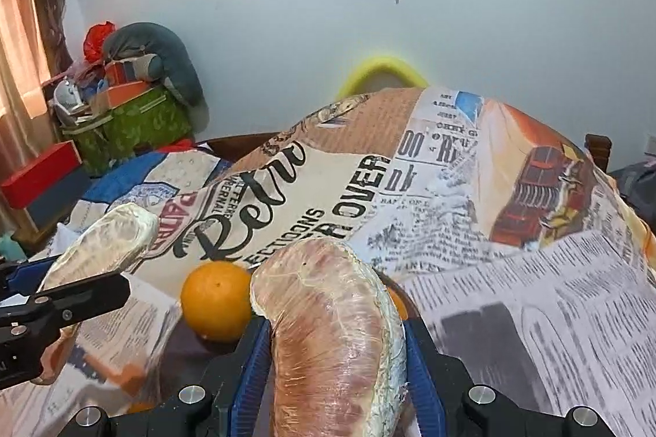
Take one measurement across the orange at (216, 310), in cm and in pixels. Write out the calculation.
Actual size ≈ 6.3 cm
Edge pixels: (216, 260), (216, 343)
Apparent size = 343 - 260 = 83 px
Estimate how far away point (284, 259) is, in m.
0.136
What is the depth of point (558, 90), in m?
1.130
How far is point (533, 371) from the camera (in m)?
0.206
